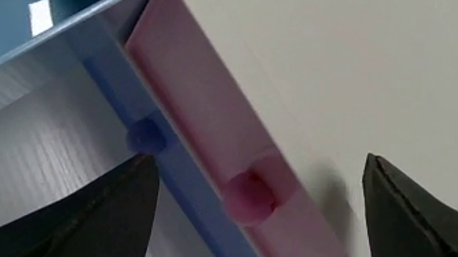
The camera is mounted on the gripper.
**Question:** I want to know how far the pink knob is from the camera.
**Answer:** 18.1 cm

**Question:** What's the pink knob's width?
**Answer:** 1.8 cm

**Question:** Tell me how far it is between the pink knob @ (249, 202) and the pink drawer @ (201, 100).
**Answer:** 3.8 cm

